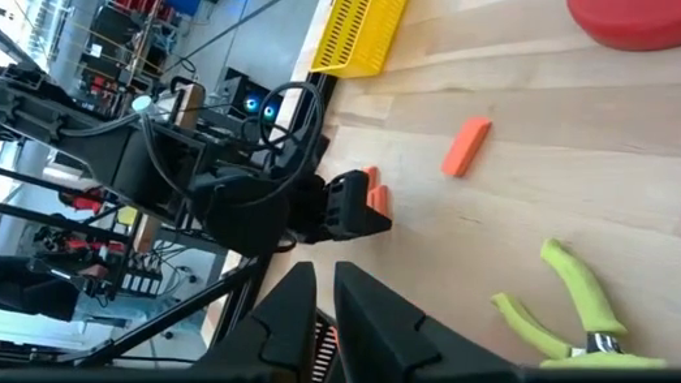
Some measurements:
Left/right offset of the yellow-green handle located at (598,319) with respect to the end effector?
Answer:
17 cm to the right.
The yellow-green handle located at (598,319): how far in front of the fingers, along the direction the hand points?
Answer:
Approx. 12 cm.
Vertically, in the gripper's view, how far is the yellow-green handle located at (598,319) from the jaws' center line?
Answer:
9 cm down.
